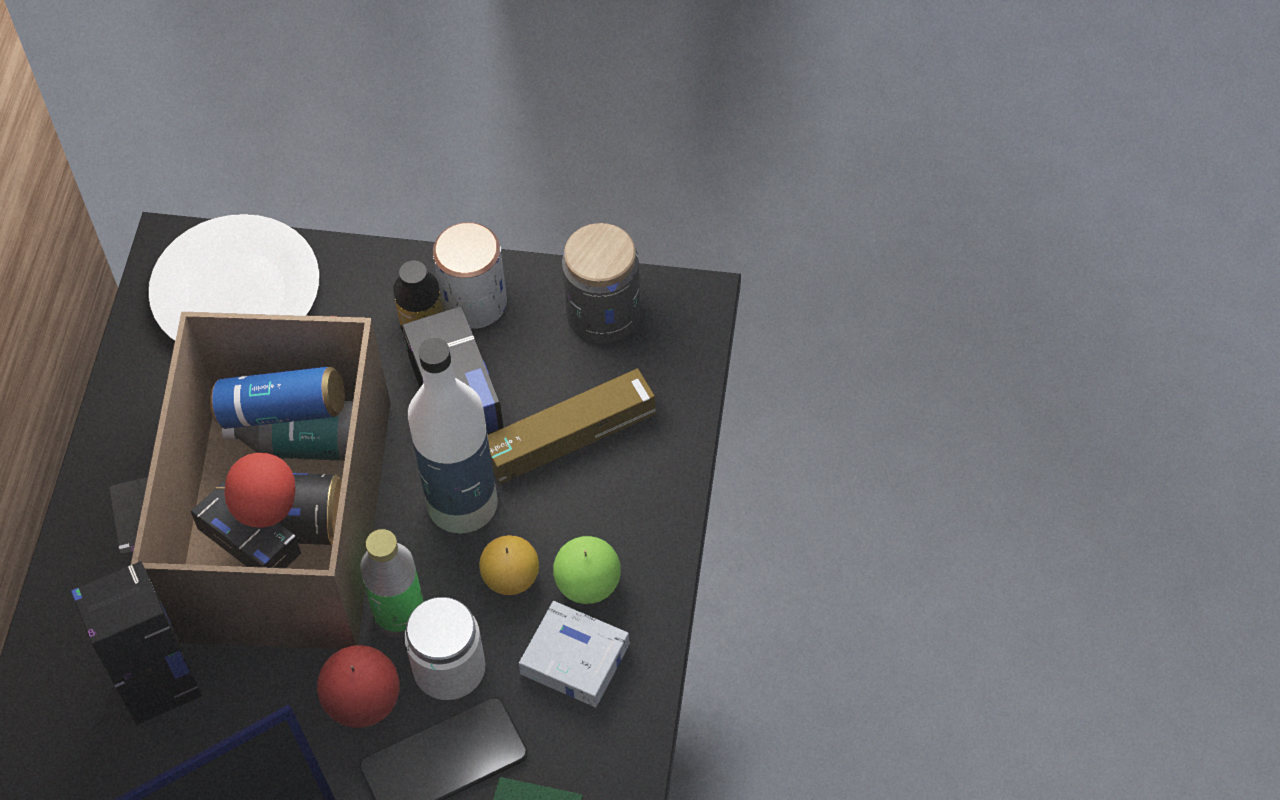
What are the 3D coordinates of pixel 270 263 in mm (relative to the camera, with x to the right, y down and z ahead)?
(-425, -157, 2513)

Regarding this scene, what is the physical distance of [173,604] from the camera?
7.186ft

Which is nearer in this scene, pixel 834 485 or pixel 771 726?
pixel 771 726

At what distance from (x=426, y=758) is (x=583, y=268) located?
54.9cm

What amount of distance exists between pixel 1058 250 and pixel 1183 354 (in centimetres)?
25.3

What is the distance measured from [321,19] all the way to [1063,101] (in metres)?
1.221

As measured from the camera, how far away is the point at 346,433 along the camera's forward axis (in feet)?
7.628

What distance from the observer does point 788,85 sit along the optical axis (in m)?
3.524

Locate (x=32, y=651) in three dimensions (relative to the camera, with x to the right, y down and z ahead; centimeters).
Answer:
(-63.1, 26.1, 226.7)

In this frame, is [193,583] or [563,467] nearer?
[193,583]

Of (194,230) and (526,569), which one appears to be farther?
(194,230)

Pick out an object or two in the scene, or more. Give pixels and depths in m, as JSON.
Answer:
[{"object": "bottle", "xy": [451, 445], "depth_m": 2.172}]

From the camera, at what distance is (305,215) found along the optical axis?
3.408 meters

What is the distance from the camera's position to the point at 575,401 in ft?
7.762

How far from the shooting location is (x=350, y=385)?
237.7 cm

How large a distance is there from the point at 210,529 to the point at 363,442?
7.01 inches

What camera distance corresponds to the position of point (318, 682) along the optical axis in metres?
2.184

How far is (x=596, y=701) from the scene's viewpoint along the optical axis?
7.254ft
